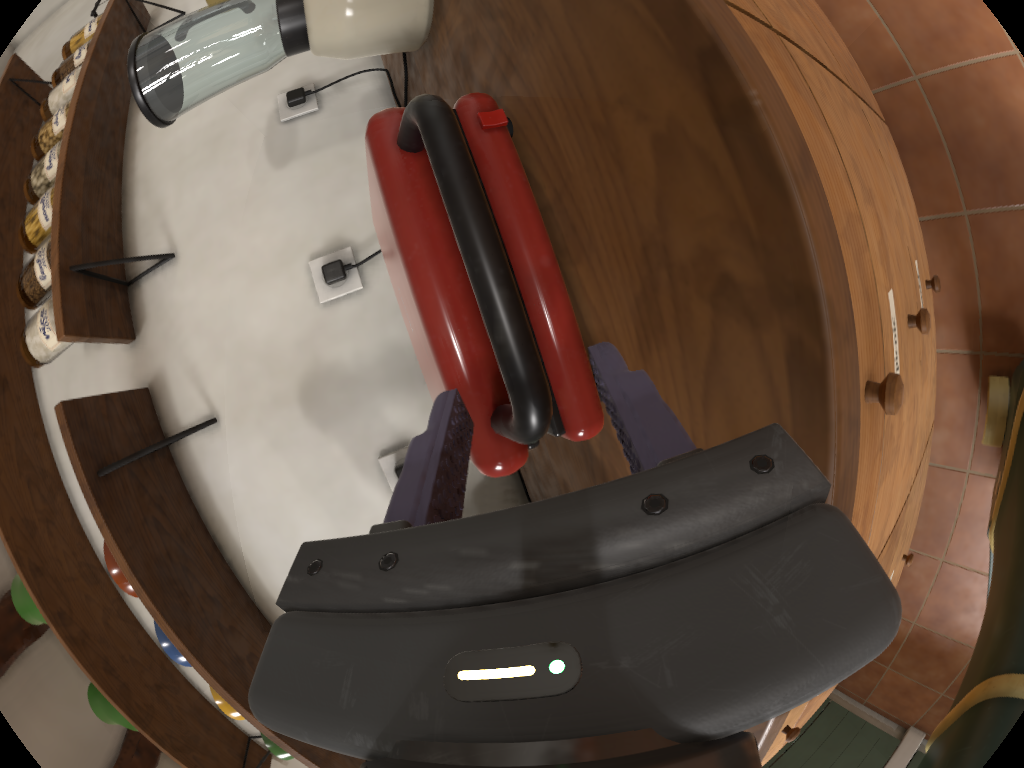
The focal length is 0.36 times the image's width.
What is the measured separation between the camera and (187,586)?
14.98 inches

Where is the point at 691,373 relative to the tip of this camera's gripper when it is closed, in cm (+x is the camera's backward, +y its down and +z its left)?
(-3.8, -0.7, -9.5)

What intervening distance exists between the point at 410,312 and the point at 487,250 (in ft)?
0.469

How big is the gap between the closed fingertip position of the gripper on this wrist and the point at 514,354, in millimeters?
33

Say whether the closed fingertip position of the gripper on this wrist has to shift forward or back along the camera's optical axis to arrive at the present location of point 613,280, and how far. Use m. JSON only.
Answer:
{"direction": "forward", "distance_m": 0.074}

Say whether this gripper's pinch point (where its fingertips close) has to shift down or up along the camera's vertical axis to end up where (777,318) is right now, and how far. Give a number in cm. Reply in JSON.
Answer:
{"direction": "up", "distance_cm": 2.9}

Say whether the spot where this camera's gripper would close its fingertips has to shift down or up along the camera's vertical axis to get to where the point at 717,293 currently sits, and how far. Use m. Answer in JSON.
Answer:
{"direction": "up", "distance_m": 0.045}

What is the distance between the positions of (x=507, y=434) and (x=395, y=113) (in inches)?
9.52

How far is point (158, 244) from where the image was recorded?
0.451 meters

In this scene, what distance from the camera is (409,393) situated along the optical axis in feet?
2.122

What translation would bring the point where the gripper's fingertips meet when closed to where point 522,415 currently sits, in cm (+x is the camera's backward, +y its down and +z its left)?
(-3.8, 1.5, 0.1)

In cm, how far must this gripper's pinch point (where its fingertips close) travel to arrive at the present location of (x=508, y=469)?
11.8

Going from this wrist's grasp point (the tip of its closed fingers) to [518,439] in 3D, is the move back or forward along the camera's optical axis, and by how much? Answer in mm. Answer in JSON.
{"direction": "forward", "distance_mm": 57}

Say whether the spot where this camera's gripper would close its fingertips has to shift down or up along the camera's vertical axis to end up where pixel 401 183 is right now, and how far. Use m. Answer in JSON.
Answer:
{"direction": "up", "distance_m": 0.137}

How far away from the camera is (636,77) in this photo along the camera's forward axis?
0.427ft

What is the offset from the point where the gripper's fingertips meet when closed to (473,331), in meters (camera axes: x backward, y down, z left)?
(-0.085, -0.036, 0.032)

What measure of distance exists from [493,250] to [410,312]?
0.471 ft

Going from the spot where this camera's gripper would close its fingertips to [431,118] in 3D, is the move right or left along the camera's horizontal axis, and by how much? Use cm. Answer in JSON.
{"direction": "left", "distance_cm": 5.0}

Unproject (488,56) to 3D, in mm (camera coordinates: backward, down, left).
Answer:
(-230, -287, 21)

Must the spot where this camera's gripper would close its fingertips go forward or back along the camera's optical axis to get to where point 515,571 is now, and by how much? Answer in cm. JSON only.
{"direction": "back", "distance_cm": 9.9}
